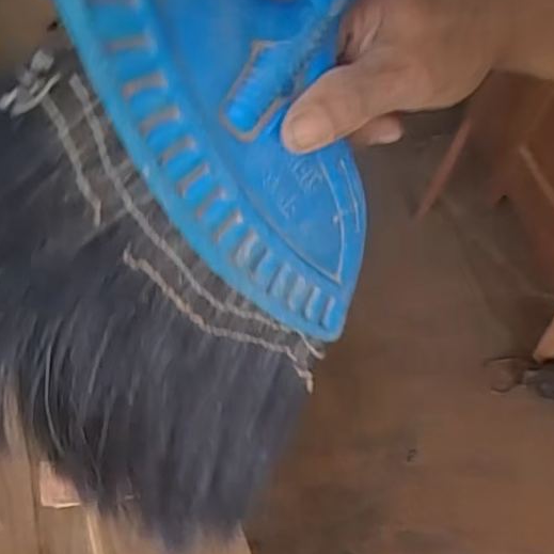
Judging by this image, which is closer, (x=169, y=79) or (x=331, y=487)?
(x=169, y=79)

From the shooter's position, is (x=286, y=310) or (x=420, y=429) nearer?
(x=286, y=310)

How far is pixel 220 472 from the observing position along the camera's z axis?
0.375 metres

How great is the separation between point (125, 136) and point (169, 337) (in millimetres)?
105

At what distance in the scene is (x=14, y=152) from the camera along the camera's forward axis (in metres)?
0.239

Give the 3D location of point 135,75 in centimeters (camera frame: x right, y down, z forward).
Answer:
(-5.5, -7.6, 25.7)

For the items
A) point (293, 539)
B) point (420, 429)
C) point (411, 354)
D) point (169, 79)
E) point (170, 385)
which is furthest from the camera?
point (411, 354)

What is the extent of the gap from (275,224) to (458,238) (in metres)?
1.929

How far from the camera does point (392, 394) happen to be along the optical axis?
165.8 centimetres

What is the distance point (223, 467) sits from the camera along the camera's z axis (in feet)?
1.231

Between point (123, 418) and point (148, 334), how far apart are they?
46mm

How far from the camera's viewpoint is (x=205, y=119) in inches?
11.03

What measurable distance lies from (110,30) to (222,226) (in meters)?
0.100

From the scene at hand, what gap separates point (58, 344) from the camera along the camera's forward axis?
27.8cm

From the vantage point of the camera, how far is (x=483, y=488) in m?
1.469

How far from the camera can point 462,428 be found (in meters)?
1.586

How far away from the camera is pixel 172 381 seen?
0.337 meters

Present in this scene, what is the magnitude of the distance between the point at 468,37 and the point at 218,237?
13.8cm

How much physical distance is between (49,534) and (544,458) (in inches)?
51.30

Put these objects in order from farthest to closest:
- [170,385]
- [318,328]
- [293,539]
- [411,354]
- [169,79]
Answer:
[411,354], [293,539], [318,328], [170,385], [169,79]

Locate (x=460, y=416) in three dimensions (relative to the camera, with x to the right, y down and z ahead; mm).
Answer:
(427, 339, 1612)

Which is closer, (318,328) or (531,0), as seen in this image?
(531,0)

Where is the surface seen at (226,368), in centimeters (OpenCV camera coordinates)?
(-2.9, 5.1, 35.7)
